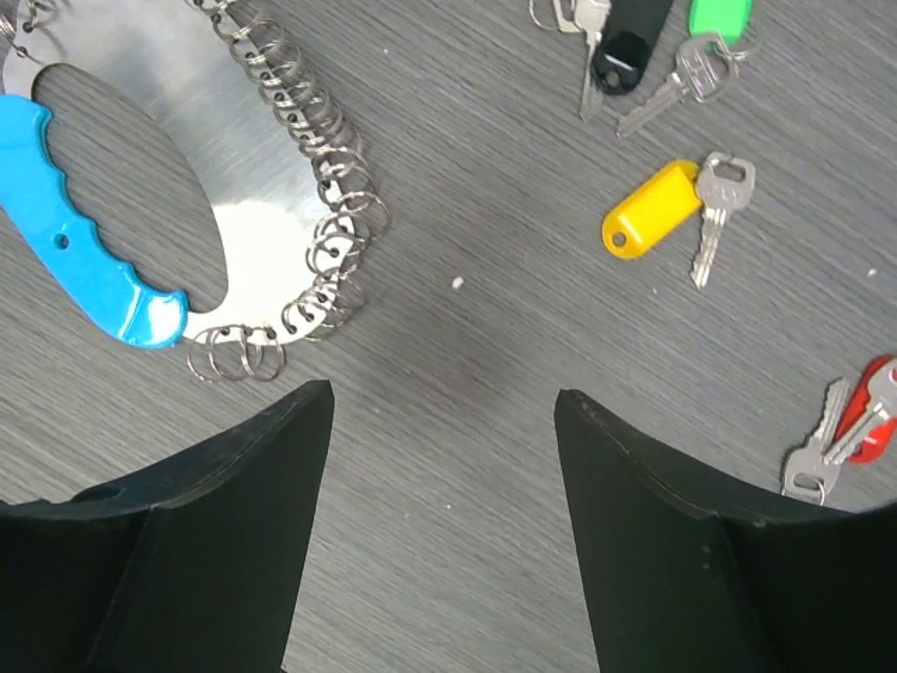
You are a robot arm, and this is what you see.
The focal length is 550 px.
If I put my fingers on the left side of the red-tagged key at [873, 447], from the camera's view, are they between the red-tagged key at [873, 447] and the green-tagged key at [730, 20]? yes
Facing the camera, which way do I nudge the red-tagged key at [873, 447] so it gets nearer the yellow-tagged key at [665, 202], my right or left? right
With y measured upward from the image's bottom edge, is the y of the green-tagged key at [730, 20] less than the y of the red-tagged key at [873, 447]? no
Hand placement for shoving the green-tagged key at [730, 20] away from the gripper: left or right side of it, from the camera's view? left
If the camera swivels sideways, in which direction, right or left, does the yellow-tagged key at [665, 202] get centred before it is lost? right
